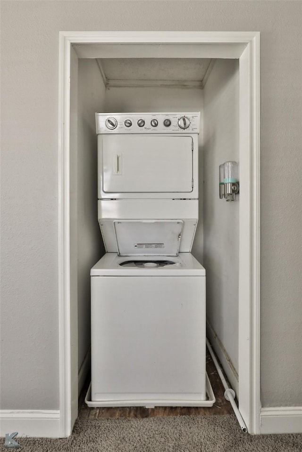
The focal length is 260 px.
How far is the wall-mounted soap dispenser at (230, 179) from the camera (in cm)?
155.3
